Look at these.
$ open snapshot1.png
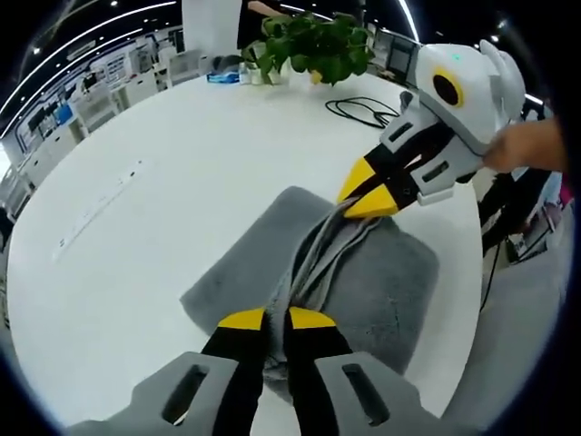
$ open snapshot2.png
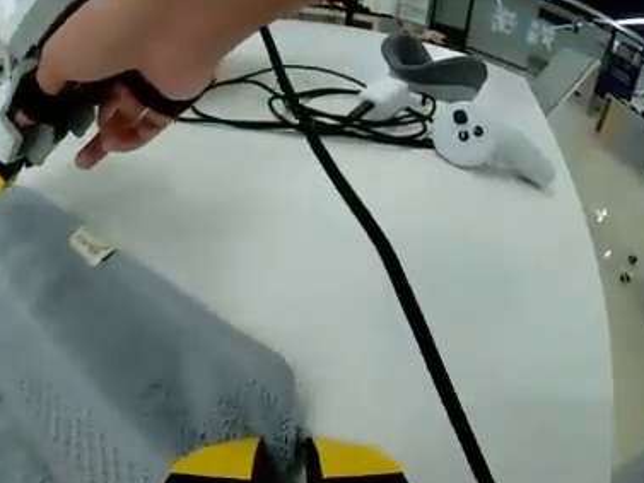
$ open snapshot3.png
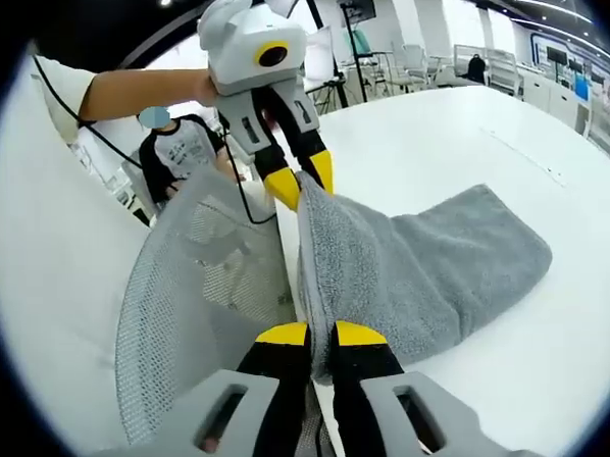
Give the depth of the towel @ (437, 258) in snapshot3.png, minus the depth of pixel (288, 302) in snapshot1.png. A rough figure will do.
11 cm
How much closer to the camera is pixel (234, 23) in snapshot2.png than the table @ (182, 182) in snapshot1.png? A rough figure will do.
14 cm
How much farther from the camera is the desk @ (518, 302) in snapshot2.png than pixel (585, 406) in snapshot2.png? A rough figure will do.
5 cm
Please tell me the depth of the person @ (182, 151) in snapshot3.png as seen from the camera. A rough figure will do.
86 cm
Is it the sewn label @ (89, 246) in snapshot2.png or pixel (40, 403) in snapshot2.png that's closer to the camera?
pixel (40, 403) in snapshot2.png
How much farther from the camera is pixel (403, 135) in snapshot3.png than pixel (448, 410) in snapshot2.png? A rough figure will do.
34 cm
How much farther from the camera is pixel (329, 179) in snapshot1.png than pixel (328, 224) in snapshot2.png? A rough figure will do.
4 cm
